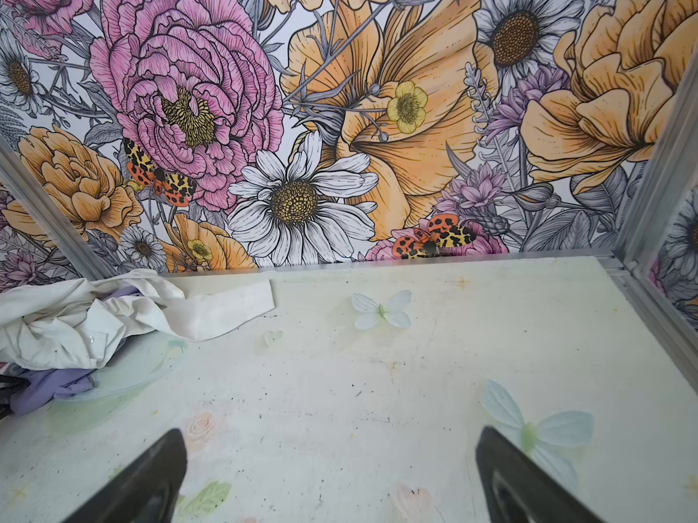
What distance is the point at [459, 384] from the camera at (inches)? 14.5
Quick one: depth of the point at [139, 385] (inches)? 17.8
Tell me the distance from the viewpoint to the point at [485, 220]. I need it in inches. 21.5
Is the point at [648, 364] or is the point at [569, 297] the farther one from the camera? point at [569, 297]
How far is the point at [569, 297] to the point at [459, 384] (inches)? 8.7
